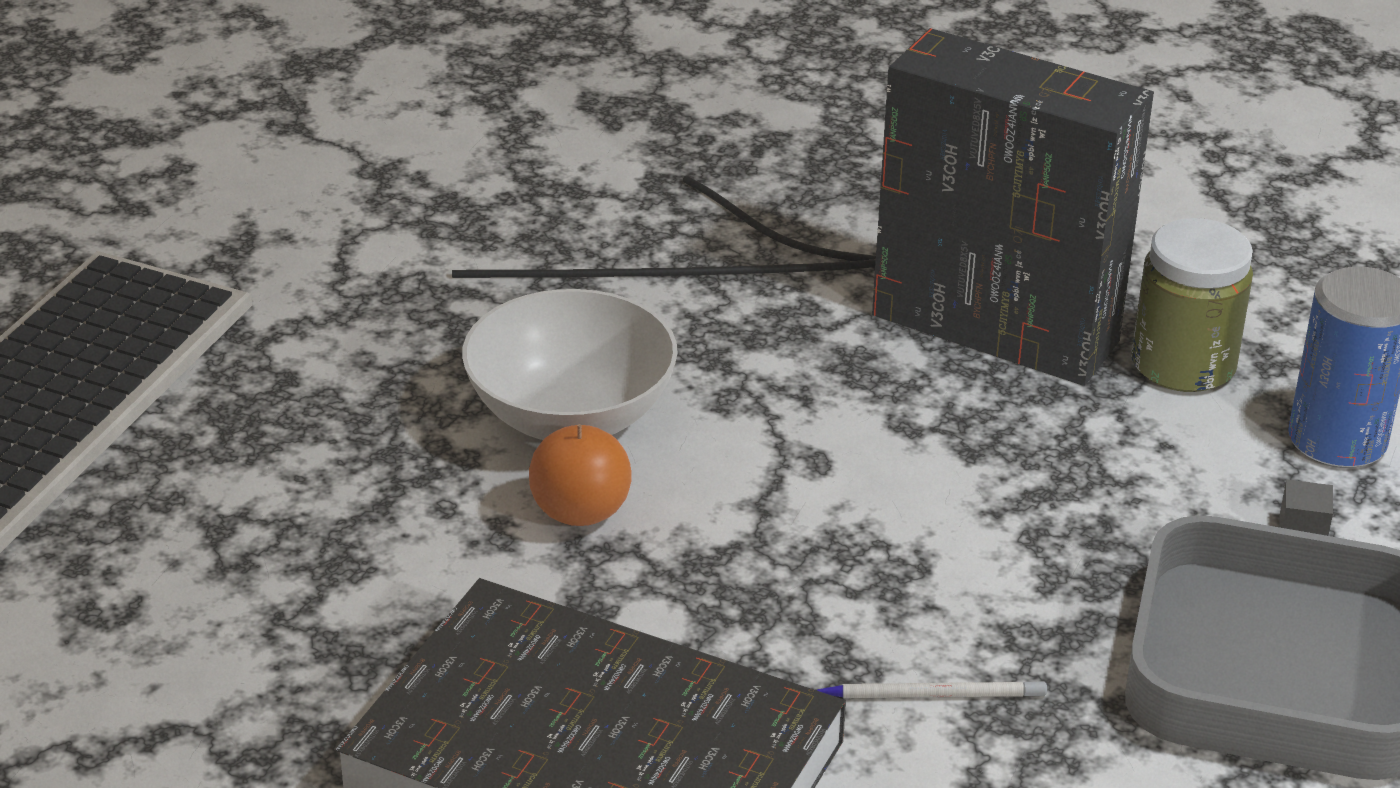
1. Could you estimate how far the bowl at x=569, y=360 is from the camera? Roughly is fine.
6 ft.
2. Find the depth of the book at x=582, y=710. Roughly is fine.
5 ft.
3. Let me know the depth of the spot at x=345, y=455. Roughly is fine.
6 ft.
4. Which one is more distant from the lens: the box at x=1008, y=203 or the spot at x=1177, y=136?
The spot at x=1177, y=136.
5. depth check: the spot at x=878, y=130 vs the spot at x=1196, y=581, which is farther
The spot at x=878, y=130.
